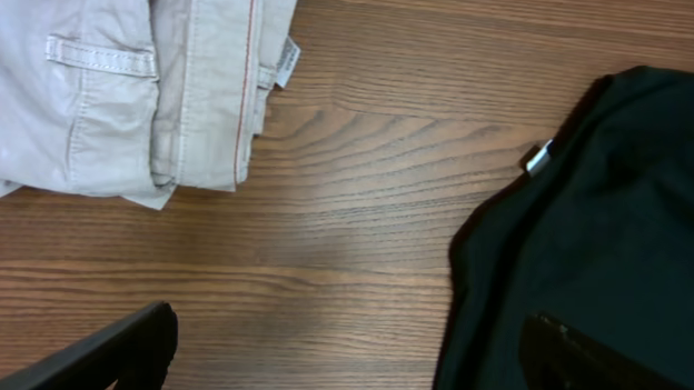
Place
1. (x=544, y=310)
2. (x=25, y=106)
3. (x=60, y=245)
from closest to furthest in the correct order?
1. (x=25, y=106)
2. (x=60, y=245)
3. (x=544, y=310)

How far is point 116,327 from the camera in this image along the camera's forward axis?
7.6 cm

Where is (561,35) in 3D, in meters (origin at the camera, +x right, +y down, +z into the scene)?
(0.186, -0.139, 0.309)

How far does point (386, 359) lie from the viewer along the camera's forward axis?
27.8 centimetres

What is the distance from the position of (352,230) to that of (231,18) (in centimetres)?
16.4

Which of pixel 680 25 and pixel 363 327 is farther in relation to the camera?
pixel 680 25

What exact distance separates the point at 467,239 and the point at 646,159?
17.8 cm

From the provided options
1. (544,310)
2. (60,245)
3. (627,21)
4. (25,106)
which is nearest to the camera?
(25,106)

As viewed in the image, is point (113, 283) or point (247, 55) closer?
point (247, 55)

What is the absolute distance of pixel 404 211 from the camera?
28.5cm

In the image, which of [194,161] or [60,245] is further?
[60,245]

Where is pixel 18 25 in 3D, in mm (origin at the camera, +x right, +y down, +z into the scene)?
(-174, -90, 193)

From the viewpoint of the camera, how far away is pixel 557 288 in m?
0.294

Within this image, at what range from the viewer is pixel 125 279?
259 mm

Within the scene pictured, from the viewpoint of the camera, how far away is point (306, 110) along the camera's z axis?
280mm

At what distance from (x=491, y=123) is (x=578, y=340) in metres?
0.252

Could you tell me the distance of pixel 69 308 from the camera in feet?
0.834

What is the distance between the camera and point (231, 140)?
20.1 cm

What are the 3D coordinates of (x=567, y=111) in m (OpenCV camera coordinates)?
(0.190, -0.072, 0.306)

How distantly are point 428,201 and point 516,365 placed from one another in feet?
0.497

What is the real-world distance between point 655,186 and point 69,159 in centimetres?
42.7

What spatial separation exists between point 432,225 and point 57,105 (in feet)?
0.818

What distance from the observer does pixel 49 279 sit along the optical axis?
0.253 m
